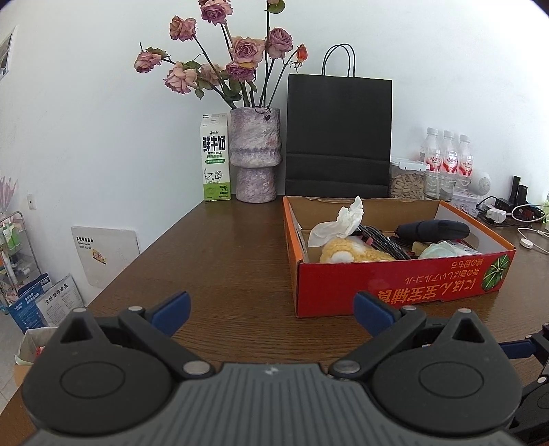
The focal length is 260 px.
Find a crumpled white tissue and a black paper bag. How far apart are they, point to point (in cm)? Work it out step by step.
Crumpled white tissue: at (338, 223), depth: about 31.4 cm
Black paper bag: at (339, 137), depth: about 56.1 cm
Difference in the image plane: about 22.2 cm
Depth difference = 56.1 - 31.4 = 24.7 cm
Total distance = sqrt(difference in the image plane^2 + depth difference^2) = sqrt(22.2^2 + 24.7^2) = 33.2 cm
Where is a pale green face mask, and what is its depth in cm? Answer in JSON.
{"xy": [442, 248], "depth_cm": 26.7}
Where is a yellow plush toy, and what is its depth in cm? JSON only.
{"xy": [350, 254], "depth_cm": 28.2}
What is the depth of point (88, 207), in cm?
86.9
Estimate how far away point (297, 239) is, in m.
0.282
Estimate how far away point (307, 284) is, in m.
0.244
